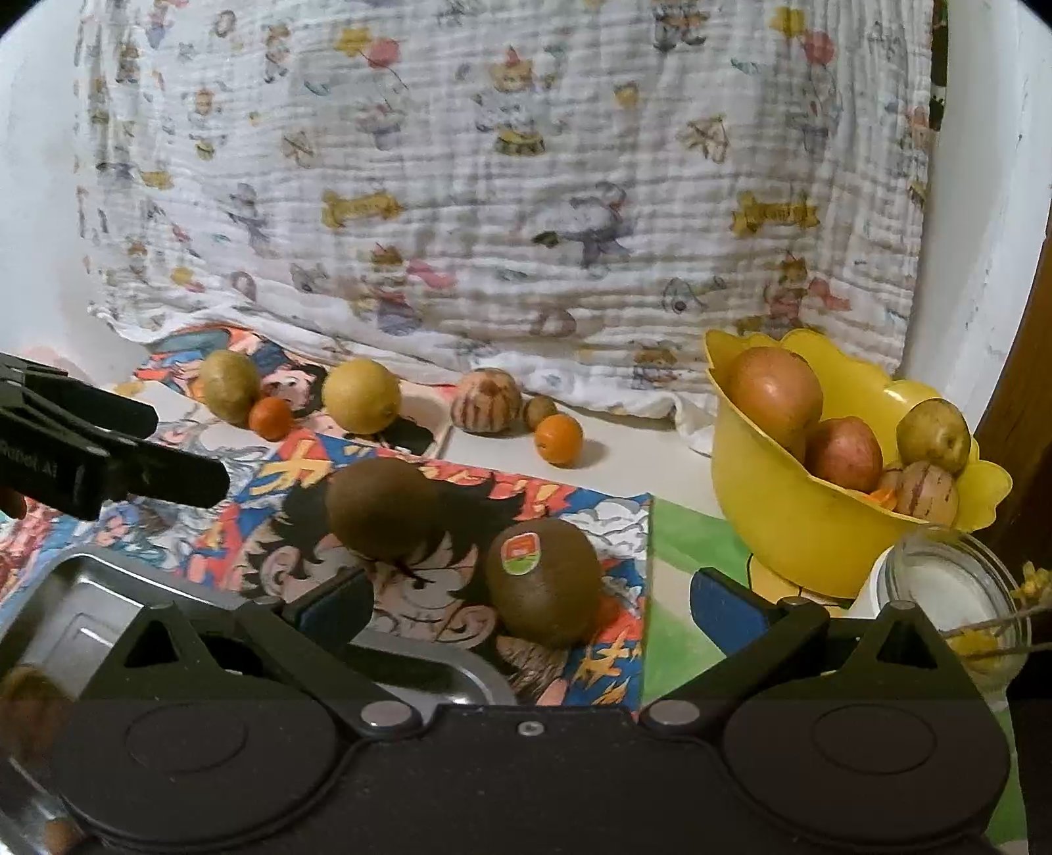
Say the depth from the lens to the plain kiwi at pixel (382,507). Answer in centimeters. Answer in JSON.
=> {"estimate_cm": 24.5}
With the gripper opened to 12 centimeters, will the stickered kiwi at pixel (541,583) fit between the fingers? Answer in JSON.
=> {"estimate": true}
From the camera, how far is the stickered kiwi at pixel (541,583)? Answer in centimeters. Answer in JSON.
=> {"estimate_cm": 21.3}
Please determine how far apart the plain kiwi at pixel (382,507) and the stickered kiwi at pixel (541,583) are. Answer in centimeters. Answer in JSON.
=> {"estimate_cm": 9.2}
